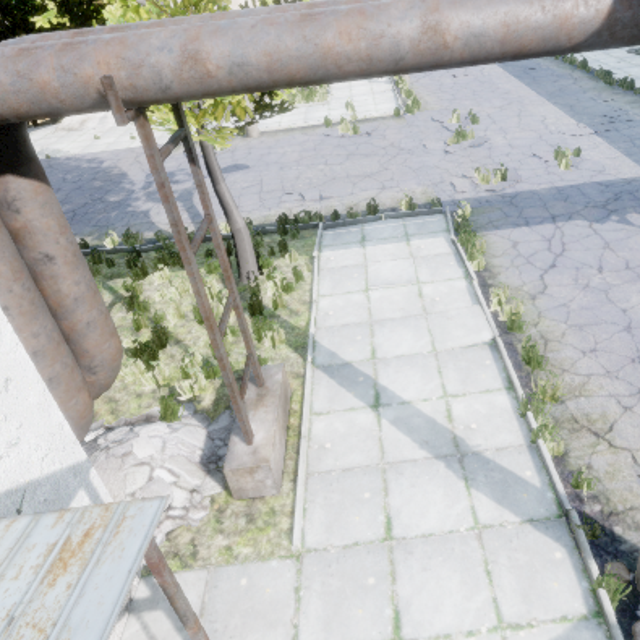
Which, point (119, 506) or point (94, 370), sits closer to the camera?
point (119, 506)

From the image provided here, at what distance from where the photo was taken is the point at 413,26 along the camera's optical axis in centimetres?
367

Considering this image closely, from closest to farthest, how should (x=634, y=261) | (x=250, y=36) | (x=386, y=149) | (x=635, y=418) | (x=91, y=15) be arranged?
(x=250, y=36) → (x=635, y=418) → (x=91, y=15) → (x=634, y=261) → (x=386, y=149)

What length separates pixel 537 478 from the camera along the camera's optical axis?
637 centimetres

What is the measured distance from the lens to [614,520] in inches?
228

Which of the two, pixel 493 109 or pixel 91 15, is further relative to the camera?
pixel 493 109

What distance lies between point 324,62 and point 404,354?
550 centimetres

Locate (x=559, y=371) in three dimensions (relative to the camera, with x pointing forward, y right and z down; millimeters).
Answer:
(7583, 3622, 759)

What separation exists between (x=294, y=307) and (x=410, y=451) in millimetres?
4045

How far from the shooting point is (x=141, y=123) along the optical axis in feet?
14.6

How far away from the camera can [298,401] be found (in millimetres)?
8183

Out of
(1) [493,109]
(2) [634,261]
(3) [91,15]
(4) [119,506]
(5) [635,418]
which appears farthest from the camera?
(1) [493,109]

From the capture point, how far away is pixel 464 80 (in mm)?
22364

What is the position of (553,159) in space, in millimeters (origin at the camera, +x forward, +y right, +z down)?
(13663, 6698, -4592)

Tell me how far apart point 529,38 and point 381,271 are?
7008 mm

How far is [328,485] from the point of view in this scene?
6935 mm

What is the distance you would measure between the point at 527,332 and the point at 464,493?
3.14m

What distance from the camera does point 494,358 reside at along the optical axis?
8048 mm

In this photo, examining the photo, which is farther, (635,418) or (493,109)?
(493,109)

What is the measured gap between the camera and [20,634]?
2.90 meters

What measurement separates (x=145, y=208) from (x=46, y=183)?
9837mm

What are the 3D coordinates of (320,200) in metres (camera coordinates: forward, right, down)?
(13.95, 0.05, -3.33)

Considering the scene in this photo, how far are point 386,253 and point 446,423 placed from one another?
4816 mm
